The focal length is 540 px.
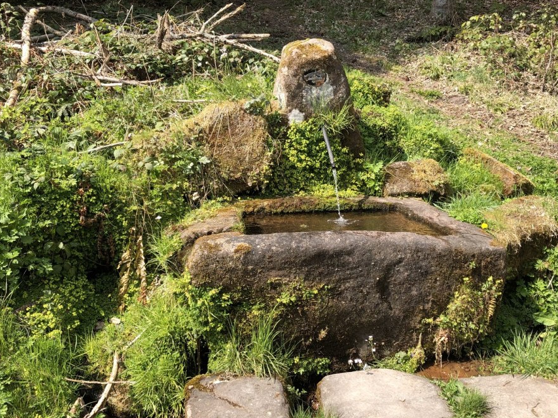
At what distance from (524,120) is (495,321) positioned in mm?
4878

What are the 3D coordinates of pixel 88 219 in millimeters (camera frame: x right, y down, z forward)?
(-1678, 95, 4755)

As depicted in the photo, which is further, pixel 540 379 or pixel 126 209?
pixel 126 209

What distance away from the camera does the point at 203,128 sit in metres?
5.35

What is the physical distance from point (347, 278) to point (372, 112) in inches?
129

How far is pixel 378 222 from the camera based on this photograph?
4986mm

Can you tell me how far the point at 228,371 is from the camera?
157 inches

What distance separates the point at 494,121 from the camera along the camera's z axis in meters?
8.31

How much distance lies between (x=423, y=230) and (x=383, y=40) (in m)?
8.46

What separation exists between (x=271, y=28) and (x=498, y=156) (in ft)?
21.8

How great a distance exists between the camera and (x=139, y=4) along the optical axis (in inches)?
447

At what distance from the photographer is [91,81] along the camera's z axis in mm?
6713

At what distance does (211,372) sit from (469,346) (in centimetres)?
219

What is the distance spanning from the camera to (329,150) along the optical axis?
5.54 meters

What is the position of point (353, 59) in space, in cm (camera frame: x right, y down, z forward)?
(155, -309, 1104)

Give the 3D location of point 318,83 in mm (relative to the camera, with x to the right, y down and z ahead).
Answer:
(418, -1328, 5659)

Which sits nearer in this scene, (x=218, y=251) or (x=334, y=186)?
(x=218, y=251)

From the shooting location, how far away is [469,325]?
14.3ft

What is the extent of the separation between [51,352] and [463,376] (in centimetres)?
323

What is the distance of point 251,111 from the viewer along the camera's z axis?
17.9 ft

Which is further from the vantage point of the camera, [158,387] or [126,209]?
[126,209]
